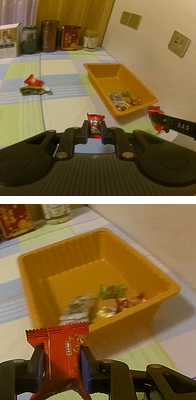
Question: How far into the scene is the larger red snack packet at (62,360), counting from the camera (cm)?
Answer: 13.1 centimetres

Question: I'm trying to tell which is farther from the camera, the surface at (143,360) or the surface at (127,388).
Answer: the surface at (143,360)

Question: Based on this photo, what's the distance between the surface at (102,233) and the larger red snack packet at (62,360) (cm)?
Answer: 40.0 centimetres

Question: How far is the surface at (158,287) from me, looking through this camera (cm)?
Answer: 34.2 centimetres

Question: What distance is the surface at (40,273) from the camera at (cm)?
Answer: 46.9 centimetres

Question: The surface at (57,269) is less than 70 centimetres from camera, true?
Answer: yes

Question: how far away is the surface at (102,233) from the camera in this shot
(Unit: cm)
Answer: 48.2 centimetres

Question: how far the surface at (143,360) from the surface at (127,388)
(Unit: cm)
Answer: 23.8 centimetres

